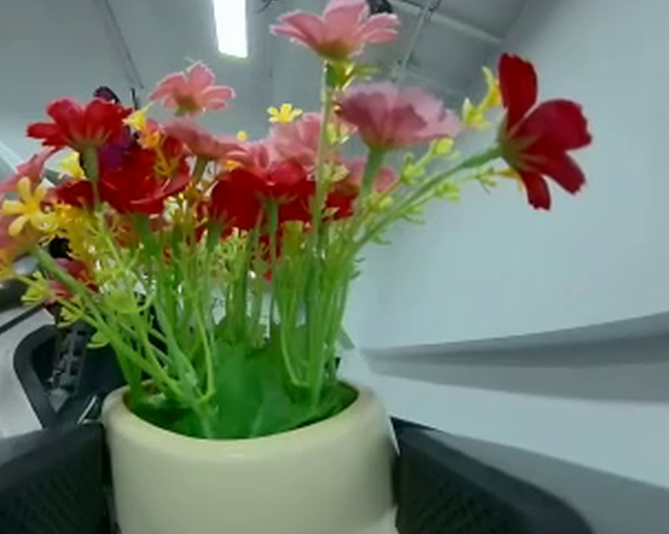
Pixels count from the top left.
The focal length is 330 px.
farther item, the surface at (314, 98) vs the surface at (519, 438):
the surface at (314, 98)
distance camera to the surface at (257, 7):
1.83 metres
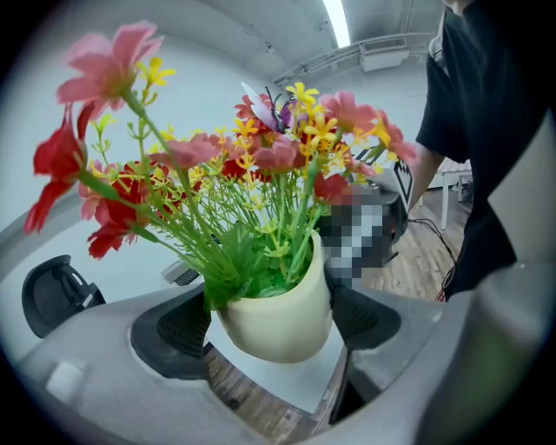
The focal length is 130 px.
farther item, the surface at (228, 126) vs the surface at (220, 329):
the surface at (228, 126)
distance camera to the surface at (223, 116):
1.01 metres
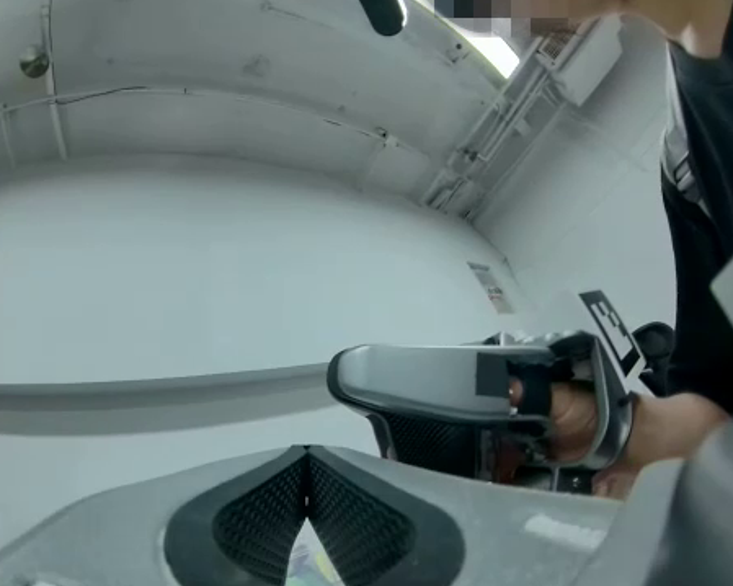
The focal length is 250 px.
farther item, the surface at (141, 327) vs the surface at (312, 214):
the surface at (312, 214)
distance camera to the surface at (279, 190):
1.57 metres
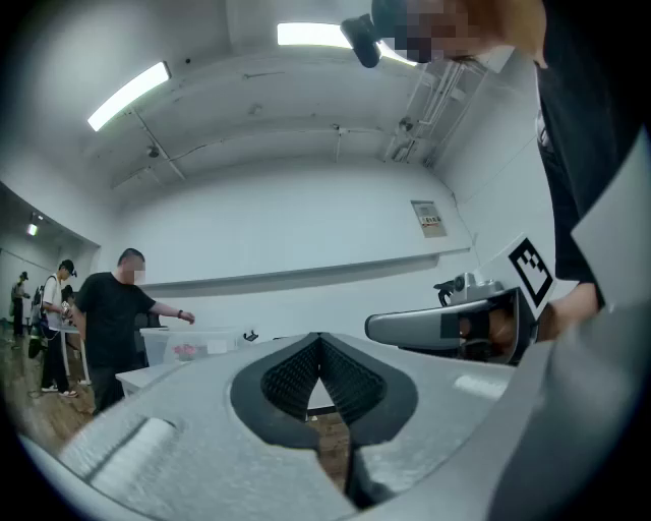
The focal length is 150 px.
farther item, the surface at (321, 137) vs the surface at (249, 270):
the surface at (321, 137)
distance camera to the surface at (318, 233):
1.58 metres
